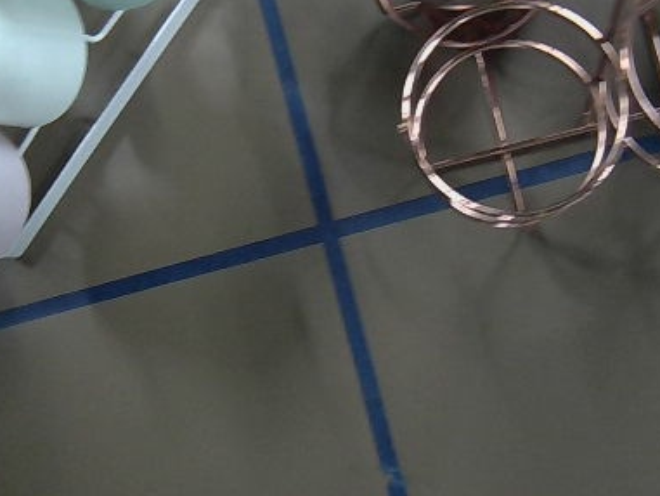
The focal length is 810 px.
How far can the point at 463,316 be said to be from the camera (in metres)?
0.429

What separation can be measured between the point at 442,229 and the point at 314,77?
0.111 metres

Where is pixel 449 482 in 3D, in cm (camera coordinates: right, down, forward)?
(6.3, 12.4, 42.8)

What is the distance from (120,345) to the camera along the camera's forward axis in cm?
46.5

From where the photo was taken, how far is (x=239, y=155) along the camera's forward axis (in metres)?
0.455

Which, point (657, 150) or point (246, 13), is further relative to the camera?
point (246, 13)

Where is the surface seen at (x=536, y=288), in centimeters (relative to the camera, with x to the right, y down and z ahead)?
(10.8, 2.1, 42.2)

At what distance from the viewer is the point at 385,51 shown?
441mm

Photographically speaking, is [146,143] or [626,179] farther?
[146,143]

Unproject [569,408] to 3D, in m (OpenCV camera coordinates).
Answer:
(0.123, 0.083, 0.417)

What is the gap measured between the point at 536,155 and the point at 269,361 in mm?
183

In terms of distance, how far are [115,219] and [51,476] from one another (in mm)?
152

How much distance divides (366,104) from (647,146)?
0.149m

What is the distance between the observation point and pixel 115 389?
465mm

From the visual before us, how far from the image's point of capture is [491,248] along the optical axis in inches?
16.81

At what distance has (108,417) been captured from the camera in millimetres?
465

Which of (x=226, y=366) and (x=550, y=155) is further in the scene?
(x=226, y=366)

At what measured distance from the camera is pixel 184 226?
18.10 inches

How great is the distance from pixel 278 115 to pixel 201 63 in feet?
0.181

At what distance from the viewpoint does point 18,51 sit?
13.48 inches

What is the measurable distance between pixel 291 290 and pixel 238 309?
0.033 m
